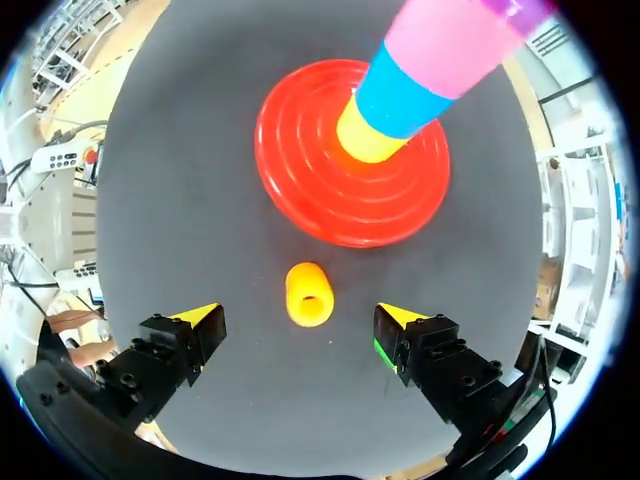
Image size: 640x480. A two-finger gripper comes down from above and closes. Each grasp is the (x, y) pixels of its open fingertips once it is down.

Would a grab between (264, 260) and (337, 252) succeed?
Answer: No

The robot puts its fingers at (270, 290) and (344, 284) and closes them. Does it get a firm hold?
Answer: Yes

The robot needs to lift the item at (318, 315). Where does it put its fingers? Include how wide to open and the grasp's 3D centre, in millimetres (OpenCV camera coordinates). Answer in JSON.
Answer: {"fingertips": [[272, 295], [342, 282]], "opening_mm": 50, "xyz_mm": [0, 39, 145]}

